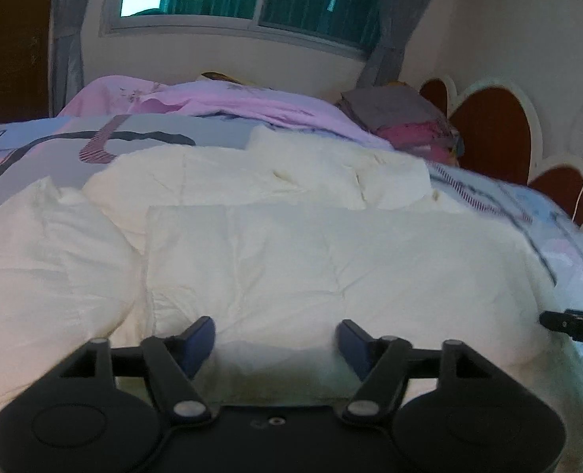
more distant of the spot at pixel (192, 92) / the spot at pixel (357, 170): spot at pixel (192, 92)
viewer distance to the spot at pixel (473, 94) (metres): 1.290
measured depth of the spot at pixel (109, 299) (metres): 0.137
